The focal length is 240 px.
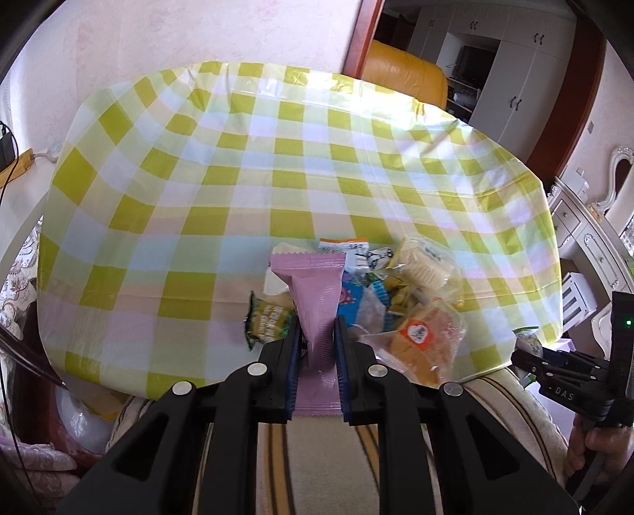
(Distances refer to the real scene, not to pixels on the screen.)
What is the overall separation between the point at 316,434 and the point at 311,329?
10.1 centimetres

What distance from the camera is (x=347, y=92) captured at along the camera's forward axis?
48.5cm

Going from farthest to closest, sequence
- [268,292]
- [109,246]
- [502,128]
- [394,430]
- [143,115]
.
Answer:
[502,128], [143,115], [109,246], [268,292], [394,430]

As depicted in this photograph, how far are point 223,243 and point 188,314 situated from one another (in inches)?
3.83

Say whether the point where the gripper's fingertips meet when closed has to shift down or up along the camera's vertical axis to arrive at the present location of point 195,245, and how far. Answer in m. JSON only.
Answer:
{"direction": "up", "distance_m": 0.056}

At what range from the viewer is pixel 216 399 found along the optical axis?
0.213 ft

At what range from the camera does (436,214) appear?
0.414 meters

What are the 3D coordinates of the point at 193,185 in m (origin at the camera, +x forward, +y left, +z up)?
(0.326, 0.190, 0.119)

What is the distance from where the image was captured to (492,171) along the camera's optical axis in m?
0.458

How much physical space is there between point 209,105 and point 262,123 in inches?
5.33

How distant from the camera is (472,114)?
169.9 cm

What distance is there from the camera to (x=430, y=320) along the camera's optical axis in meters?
0.184

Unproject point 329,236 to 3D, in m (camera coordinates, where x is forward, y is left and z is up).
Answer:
(0.312, -0.015, 0.035)

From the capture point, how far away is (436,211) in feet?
1.384

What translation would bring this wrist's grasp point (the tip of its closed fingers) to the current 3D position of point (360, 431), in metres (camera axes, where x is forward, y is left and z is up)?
(0.019, -0.032, -0.091)

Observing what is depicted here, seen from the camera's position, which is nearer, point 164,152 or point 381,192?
point 164,152

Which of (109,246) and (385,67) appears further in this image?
(385,67)

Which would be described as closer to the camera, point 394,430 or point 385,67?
point 394,430

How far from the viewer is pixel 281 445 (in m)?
0.132

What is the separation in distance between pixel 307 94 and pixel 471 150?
0.449 metres

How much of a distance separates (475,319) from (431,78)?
153.2 centimetres

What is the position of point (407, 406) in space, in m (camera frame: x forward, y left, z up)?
(0.057, -0.025, -0.040)

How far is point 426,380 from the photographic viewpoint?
0.148 m

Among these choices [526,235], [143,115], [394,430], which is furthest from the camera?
[526,235]

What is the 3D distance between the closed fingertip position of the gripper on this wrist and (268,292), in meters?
0.075

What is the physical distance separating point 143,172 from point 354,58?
68.1 cm

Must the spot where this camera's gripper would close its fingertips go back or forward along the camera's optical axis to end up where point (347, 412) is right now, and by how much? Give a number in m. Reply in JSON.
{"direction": "back", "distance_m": 0.068}
